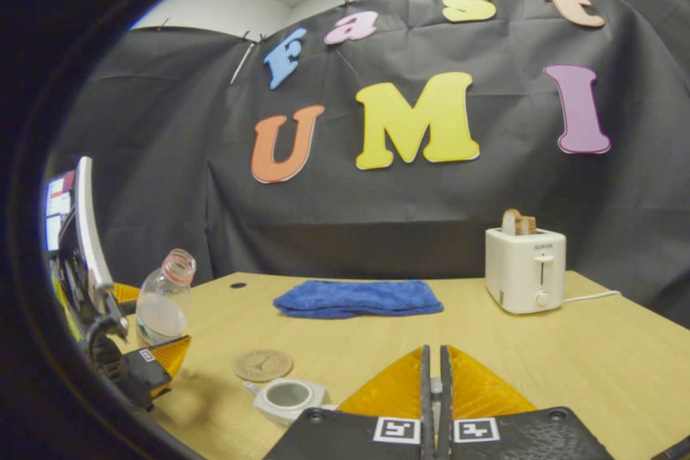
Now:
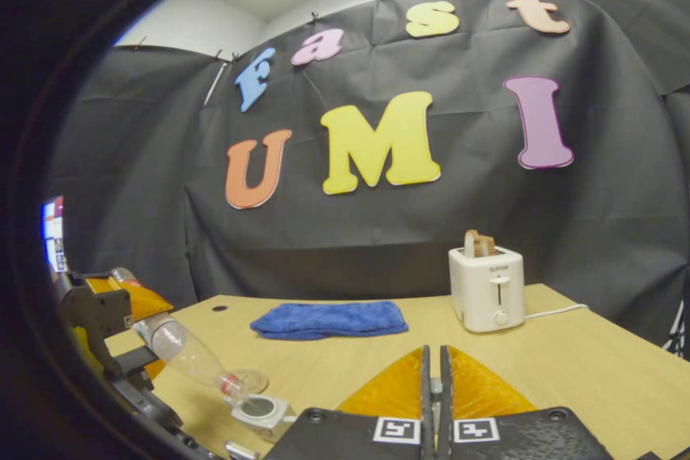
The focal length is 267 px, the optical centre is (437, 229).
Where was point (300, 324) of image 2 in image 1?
[328, 302]
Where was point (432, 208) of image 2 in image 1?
[469, 186]
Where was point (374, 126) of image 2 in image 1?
[412, 103]
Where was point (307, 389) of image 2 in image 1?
[336, 371]
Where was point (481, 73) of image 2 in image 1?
[519, 59]
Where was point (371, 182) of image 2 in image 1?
[407, 158]
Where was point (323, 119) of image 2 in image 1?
[358, 95]
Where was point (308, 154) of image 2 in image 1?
[341, 129]
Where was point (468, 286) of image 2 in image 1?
[510, 264]
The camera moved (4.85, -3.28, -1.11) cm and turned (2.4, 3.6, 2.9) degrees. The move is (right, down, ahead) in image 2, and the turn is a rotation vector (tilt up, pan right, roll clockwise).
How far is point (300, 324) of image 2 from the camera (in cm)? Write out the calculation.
Match in image 1: (328, 302)
Lens distortion: too large to triangulate
Estimated depth ≈ 48.3 cm
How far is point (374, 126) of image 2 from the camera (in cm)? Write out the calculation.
Match in image 1: (412, 103)
Lens distortion: too large to triangulate
Estimated depth ≈ 72.4 cm
